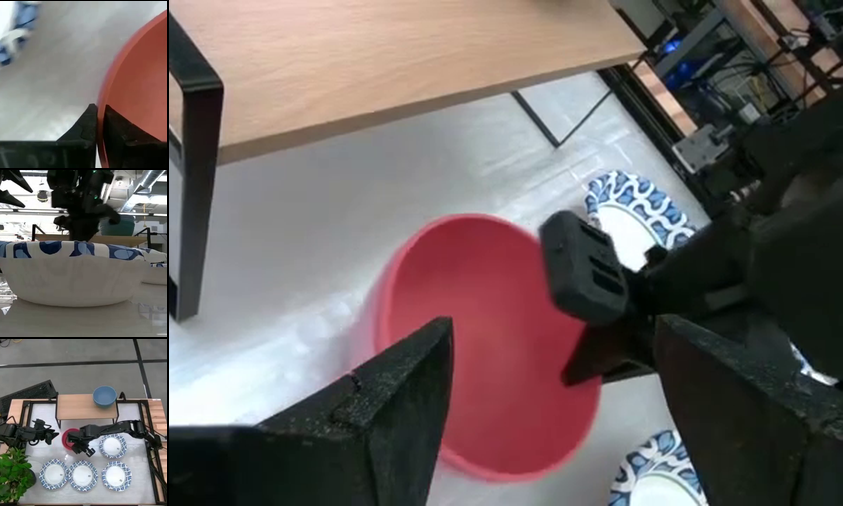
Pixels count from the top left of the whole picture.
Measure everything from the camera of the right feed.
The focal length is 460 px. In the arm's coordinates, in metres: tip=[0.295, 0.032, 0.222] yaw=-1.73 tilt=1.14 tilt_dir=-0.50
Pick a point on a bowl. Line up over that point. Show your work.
Bowl: pixel (480, 350)
Where the gripper would land: (299, 494)
Error right in the image ≈ 0.081 m
Error up in the image ≈ 0.091 m
Image right, in the arm's axes = (cos(yaw), sin(yaw)) = (cos(-1.73), sin(-1.73)) = (-0.159, -0.987)
Image up, in the arm's axes = (-sin(yaw), cos(yaw)) = (0.987, -0.159)
Move = error right × image right + error up × image up = 0.081 × (-0.159, -0.987) + 0.091 × (0.987, -0.159) = (0.077, -0.094) m
Goal = tip + move = (0.295, 0.032) + (0.077, -0.094) = (0.372, -0.062) m
Distance to move = √(0.077² + (-0.094)²) = 0.122 m
Already lined up (within 0.02 m)? 0.122 ≥ 0.02, so no
